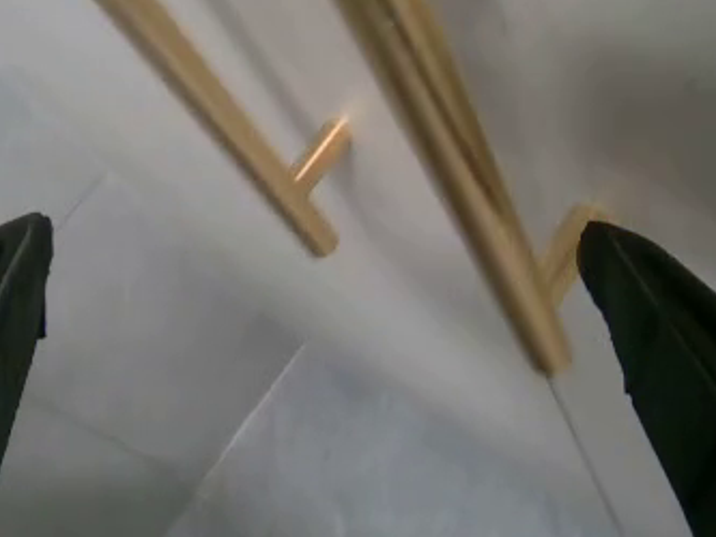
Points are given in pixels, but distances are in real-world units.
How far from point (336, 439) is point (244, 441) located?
4.86 inches

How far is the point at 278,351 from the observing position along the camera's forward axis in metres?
0.848

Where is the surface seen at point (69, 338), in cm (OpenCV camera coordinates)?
(-27.1, 6.6, 63.8)

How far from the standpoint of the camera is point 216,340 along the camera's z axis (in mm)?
772

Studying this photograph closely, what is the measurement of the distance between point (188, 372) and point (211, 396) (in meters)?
0.053

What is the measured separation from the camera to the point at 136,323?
68.8cm

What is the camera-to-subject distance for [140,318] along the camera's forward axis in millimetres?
689

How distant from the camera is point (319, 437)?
2.642 ft

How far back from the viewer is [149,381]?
2.376 ft

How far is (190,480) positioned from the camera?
820 mm

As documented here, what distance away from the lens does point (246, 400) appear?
2.759ft

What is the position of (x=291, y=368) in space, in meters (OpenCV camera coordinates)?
(-0.083, 0.122, 0.861)

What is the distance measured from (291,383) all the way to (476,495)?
0.838 feet

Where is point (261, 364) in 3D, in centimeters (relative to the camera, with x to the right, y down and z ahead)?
(-11.7, 11.4, 83.7)

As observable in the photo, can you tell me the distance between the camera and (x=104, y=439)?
708 millimetres
